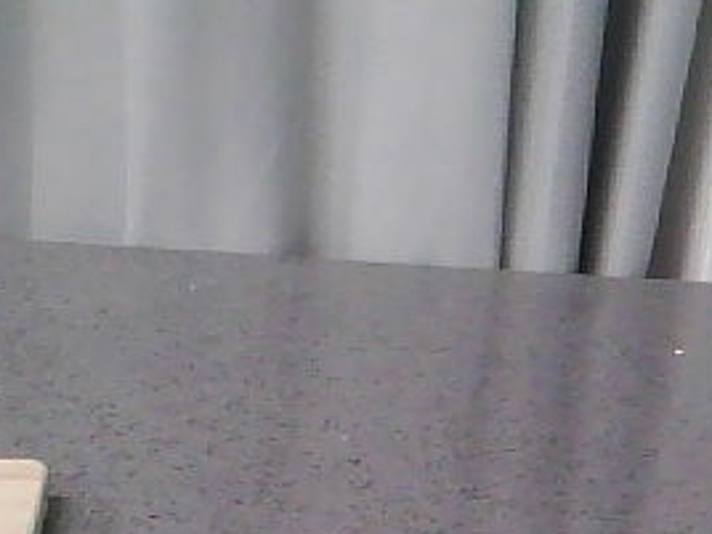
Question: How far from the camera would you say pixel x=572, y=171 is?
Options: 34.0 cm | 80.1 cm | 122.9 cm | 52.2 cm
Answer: 80.1 cm

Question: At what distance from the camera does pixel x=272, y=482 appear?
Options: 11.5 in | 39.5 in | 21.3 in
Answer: 21.3 in

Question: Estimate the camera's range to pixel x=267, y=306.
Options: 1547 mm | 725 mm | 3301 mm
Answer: 725 mm

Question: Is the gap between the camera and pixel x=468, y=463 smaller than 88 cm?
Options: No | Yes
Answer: Yes

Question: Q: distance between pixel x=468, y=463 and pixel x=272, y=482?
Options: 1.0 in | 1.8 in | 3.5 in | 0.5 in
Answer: 3.5 in

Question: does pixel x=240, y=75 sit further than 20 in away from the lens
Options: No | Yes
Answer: Yes

